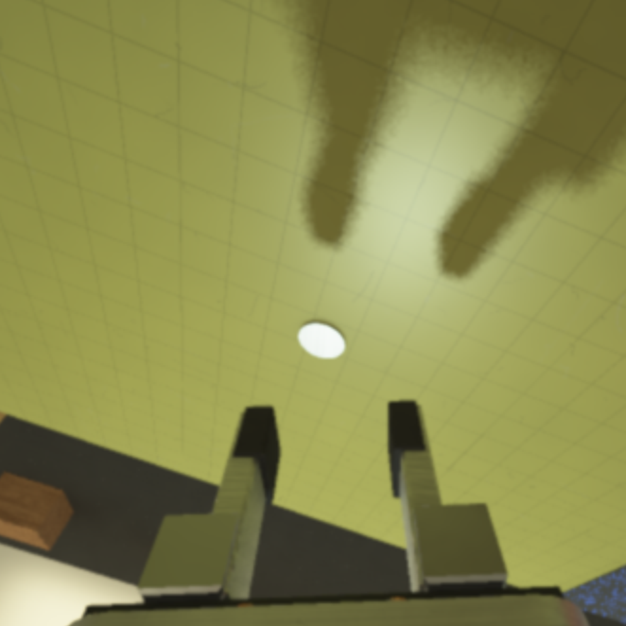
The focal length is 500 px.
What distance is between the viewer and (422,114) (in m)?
0.162

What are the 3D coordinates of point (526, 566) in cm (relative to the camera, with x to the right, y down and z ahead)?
(17.0, 20.2, 35.3)

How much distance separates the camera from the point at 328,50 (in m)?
0.159

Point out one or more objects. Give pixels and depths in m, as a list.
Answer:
- coin (322, 339): 0.241 m

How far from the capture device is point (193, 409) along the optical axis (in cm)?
32.5

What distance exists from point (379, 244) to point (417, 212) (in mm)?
21

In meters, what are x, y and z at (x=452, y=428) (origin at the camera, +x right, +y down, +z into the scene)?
(0.078, 0.065, 0.261)

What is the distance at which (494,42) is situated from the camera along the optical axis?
144 millimetres

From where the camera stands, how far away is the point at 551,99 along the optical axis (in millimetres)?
147

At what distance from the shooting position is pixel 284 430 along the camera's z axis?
1.023 ft

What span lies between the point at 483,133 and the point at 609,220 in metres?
0.052

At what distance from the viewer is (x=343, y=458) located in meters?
0.316

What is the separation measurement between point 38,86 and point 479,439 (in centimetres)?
24.7

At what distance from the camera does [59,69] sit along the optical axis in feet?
0.629
